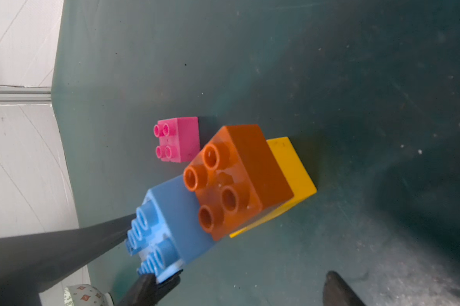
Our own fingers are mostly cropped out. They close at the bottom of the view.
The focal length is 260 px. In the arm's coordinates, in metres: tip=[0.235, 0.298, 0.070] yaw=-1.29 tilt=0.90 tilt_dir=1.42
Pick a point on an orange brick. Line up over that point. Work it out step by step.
Orange brick: at (234, 178)
Where the gripper would land: (322, 236)
Error right in the image ≈ -0.003 m
Error up in the image ≈ 0.037 m
Image right, in the arm's axes = (cos(yaw), sin(yaw)) = (cos(-1.29), sin(-1.29)) = (0.277, -0.961)
Image up, in the arm's axes = (-sin(yaw), cos(yaw)) = (0.961, 0.277)
Move = error right * image right + error up * image up = -0.003 * (0.277, -0.961) + 0.037 * (0.961, 0.277) = (0.035, 0.013) m
Target = tip + move = (0.235, 0.298) + (0.035, 0.013) = (0.270, 0.311) m
Length of the move = sqrt(0.035^2 + 0.013^2) = 0.037 m
Lined up before the move (within 0.02 m)? 0.037 >= 0.02, so no
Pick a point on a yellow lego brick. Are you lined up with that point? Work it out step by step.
Yellow lego brick: at (289, 162)
Where the gripper would land: (322, 236)
Error right in the image ≈ -0.016 m
Error up in the image ≈ 0.035 m
Image right, in the arm's axes = (cos(yaw), sin(yaw)) = (cos(-1.29), sin(-1.29)) = (0.277, -0.961)
Image up, in the arm's axes = (-sin(yaw), cos(yaw)) = (0.961, 0.277)
Move = error right * image right + error up * image up = -0.016 * (0.277, -0.961) + 0.035 * (0.961, 0.277) = (0.029, 0.025) m
Target = tip + move = (0.235, 0.298) + (0.029, 0.025) = (0.264, 0.323) m
Length of the move = sqrt(0.029^2 + 0.025^2) = 0.038 m
Lined up (within 0.02 m)? 0.038 >= 0.02, so no
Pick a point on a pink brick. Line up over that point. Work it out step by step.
Pink brick: at (177, 131)
Where the gripper would land: (322, 236)
Error right in the image ≈ -0.110 m
Error up in the image ≈ 0.043 m
Image right, in the arm's axes = (cos(yaw), sin(yaw)) = (cos(-1.29), sin(-1.29)) = (0.277, -0.961)
Image up, in the arm's axes = (-sin(yaw), cos(yaw)) = (0.961, 0.277)
Move = error right * image right + error up * image up = -0.110 * (0.277, -0.961) + 0.043 * (0.961, 0.277) = (0.011, 0.118) m
Target = tip + move = (0.235, 0.298) + (0.011, 0.118) = (0.246, 0.416) m
Length of the move = sqrt(0.011^2 + 0.118^2) = 0.119 m
Lined up before the move (within 0.02 m)? 0.119 >= 0.02, so no
